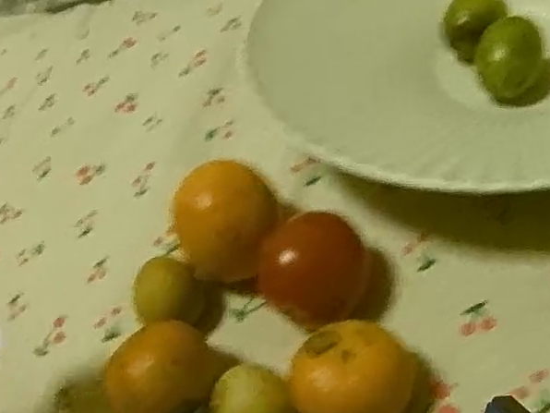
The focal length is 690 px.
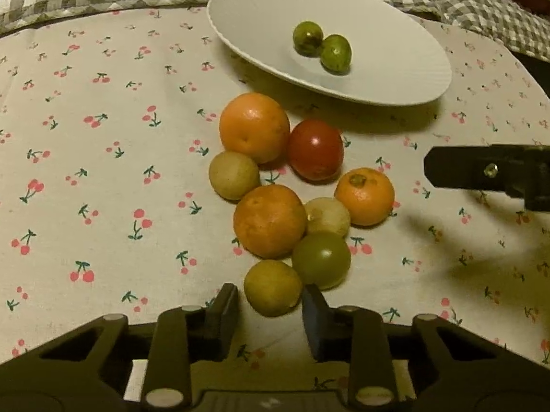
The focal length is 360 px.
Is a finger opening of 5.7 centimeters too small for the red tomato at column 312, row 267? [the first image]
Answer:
no
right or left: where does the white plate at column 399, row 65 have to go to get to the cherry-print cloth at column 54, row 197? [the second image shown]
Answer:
left
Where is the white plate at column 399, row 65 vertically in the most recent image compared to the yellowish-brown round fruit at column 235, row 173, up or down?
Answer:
up
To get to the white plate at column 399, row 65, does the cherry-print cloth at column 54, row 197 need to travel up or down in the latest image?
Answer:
up
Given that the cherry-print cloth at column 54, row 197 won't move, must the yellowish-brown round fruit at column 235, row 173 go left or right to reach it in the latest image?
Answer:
left
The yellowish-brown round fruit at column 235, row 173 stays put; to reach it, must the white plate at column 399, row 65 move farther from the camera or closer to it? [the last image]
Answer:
closer
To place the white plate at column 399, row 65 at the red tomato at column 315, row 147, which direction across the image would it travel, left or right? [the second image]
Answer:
left
